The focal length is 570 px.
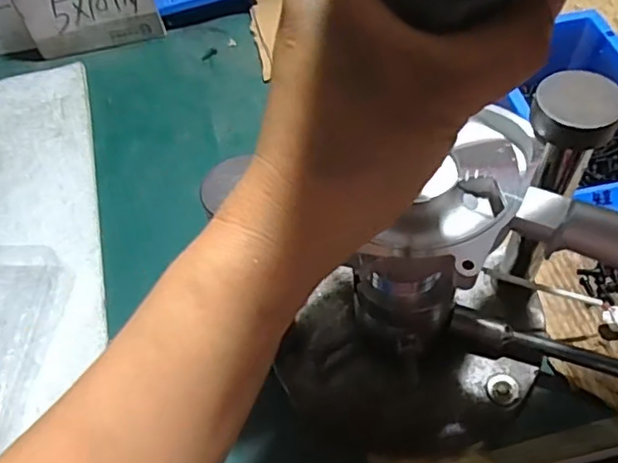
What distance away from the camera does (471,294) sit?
413 mm

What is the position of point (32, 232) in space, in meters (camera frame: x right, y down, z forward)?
(-0.238, 0.002, 0.494)

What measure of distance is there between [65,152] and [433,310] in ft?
1.26

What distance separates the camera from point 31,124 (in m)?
0.58

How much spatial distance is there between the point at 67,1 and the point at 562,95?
517 mm

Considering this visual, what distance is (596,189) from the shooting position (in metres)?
0.43

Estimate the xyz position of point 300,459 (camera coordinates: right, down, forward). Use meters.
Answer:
(-0.005, 0.145, 0.358)

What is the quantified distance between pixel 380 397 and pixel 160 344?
0.23 m

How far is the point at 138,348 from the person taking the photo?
0.18m

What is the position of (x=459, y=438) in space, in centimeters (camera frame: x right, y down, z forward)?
(9.6, 13.3, 36.0)

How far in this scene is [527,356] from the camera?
14.71 inches

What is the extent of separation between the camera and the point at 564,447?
36.6 centimetres

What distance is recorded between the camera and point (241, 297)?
18.1 centimetres

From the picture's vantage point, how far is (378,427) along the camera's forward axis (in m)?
0.37

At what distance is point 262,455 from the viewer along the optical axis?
354mm
